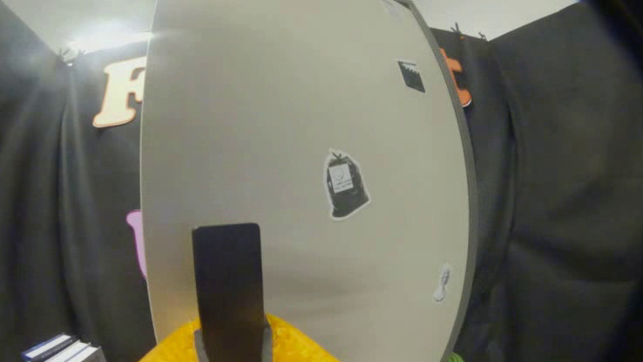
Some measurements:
| pixel [213, 309] depth value (mm) | 100 |
| estimated depth of pixel [80, 187] (mm) | 640 |
| pixel [120, 351] camera distance (mm) | 572 |
